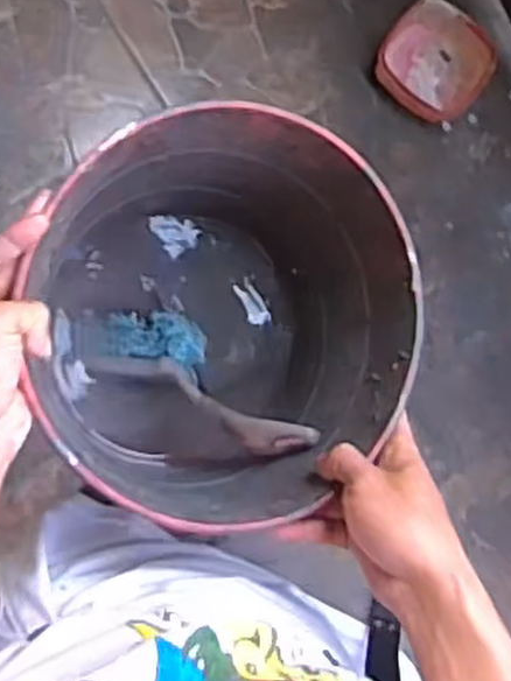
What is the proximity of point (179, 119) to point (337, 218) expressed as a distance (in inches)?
5.46

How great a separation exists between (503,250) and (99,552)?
1229 millimetres

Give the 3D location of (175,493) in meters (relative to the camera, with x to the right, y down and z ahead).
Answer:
(-0.054, 0.102, 0.602)

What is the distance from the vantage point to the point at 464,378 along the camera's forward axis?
1.641m

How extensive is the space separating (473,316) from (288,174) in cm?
107.1

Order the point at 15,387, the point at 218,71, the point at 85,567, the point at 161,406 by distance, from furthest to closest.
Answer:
the point at 218,71 > the point at 161,406 > the point at 85,567 > the point at 15,387

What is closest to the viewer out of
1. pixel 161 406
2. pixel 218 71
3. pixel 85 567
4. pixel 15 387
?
pixel 15 387

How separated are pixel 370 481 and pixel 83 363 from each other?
29.3 centimetres

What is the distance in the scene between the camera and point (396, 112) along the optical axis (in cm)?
168.2

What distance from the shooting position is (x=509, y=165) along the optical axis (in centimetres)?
173.5

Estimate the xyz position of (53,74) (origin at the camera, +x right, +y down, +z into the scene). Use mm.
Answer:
(-357, -471, 1575)

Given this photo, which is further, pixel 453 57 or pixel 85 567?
pixel 453 57

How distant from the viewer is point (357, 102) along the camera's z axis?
5.511ft

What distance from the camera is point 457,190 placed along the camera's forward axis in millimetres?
1678

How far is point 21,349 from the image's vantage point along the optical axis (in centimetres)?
51.2

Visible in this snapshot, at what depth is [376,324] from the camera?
65.3 cm

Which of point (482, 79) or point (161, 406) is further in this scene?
point (482, 79)

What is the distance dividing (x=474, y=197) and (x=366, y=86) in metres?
0.287

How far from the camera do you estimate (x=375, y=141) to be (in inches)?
65.20

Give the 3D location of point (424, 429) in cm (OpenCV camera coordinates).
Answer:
(29.7, 15.8, 161.3)

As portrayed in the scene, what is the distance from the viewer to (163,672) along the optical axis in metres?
0.369

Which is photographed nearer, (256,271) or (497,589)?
(256,271)

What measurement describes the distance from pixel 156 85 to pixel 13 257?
1.154m
